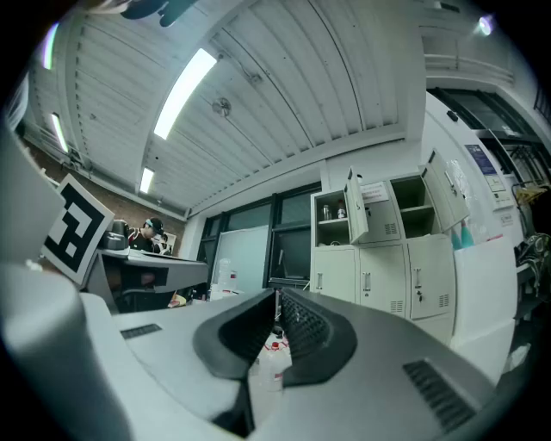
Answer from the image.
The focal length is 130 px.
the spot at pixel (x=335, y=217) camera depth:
1.13 meters
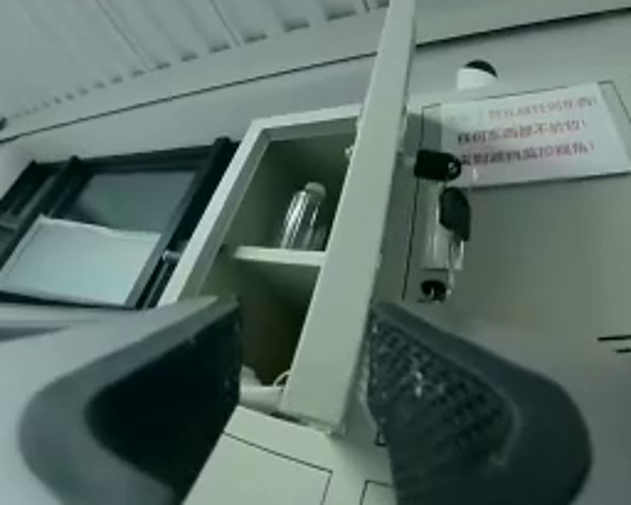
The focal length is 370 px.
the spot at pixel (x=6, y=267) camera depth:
2.39 meters
